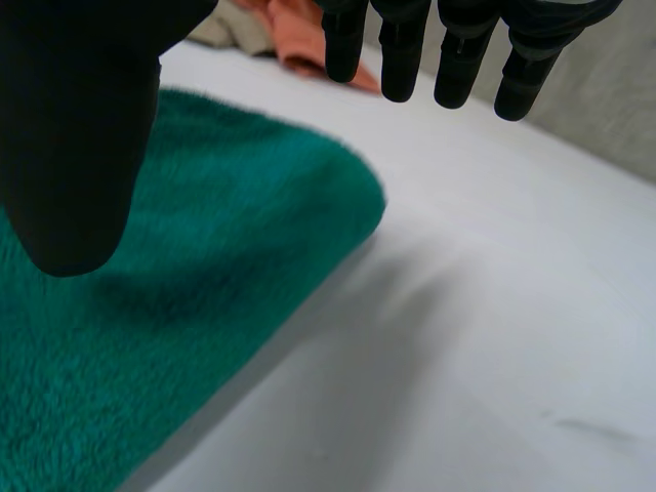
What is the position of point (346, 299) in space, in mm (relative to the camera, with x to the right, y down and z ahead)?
(12, 31, 217)

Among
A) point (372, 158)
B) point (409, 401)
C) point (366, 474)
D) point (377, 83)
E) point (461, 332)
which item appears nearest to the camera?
point (366, 474)

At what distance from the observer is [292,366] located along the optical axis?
17.6cm

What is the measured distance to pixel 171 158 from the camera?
0.21 meters

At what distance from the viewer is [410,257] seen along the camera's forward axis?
0.26m

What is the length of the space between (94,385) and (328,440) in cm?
8.6

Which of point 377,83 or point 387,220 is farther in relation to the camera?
point 377,83

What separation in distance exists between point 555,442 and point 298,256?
0.14 metres

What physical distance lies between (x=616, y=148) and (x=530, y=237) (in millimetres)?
369

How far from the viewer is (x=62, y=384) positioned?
0.433 ft

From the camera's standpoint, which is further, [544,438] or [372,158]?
[372,158]

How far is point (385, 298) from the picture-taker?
0.23 meters

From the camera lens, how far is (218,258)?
0.18 metres

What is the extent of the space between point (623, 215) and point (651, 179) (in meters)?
0.20

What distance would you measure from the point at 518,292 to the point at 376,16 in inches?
26.17

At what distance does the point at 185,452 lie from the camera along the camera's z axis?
0.14m

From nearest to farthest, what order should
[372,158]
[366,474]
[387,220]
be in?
1. [366,474]
2. [387,220]
3. [372,158]

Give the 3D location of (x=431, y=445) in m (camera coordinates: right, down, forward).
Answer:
(0.043, 0.083, 0.164)

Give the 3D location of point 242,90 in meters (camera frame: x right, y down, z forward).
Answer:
(-0.083, -0.154, 0.408)

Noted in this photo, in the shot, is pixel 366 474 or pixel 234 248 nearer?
pixel 366 474

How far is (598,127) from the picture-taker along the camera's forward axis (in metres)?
0.57

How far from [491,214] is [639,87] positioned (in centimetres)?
38.3

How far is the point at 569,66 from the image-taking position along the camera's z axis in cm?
57.4
